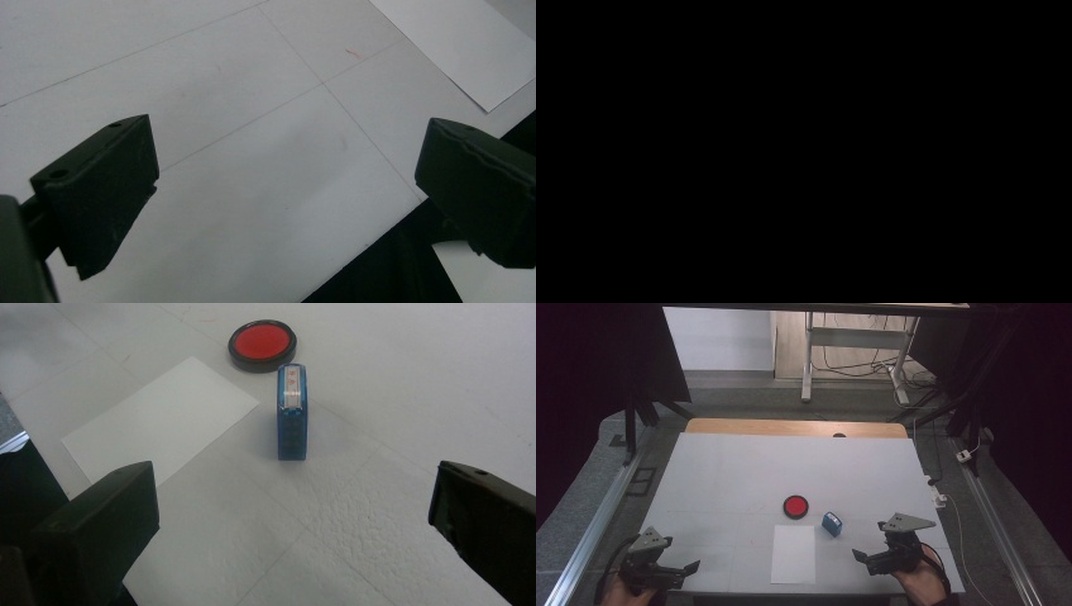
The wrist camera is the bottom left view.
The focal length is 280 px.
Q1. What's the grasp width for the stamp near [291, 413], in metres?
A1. 0.018m

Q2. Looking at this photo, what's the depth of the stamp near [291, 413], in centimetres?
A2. 17.1cm

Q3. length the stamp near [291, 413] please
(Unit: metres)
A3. 0.070m

